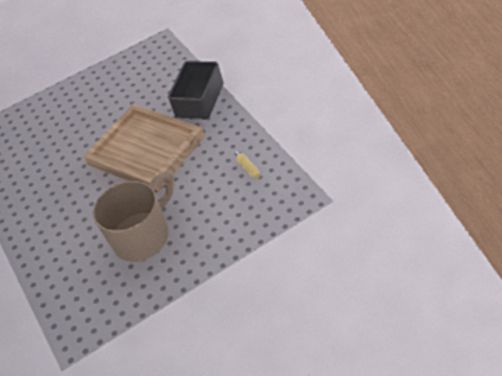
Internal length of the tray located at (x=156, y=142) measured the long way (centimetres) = 10.3 centimetres
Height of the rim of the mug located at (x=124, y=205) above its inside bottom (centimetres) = 5.6 centimetres
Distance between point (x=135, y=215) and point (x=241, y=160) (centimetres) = 14.5 centimetres
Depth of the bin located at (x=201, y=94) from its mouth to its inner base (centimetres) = 3.3 centimetres
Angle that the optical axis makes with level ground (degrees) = 49 deg
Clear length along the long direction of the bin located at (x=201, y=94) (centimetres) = 7.1 centimetres
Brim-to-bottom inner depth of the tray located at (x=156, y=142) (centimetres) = 0.9 centimetres
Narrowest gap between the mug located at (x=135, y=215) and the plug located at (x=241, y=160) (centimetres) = 8.7 centimetres
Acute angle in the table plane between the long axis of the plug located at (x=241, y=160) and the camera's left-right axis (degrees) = 58 deg
